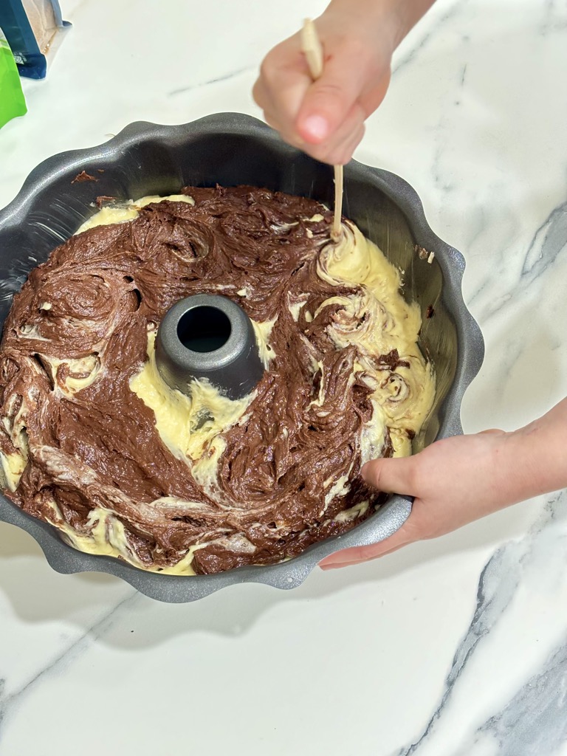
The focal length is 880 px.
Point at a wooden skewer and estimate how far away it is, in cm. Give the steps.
Position in the image: (316, 72)
Endpoints: (307, 18), (339, 239)
Apparent span = sqrt((339 - 307)^2 + (239 - 18)^2) = 223 px
Physical span: about 9.4 cm
Depth = focal length * physical span / apparent span = 880 * 9.4 / 223 = 37.1 cm
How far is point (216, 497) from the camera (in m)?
0.47
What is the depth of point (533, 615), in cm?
49.5
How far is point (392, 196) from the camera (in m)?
0.49
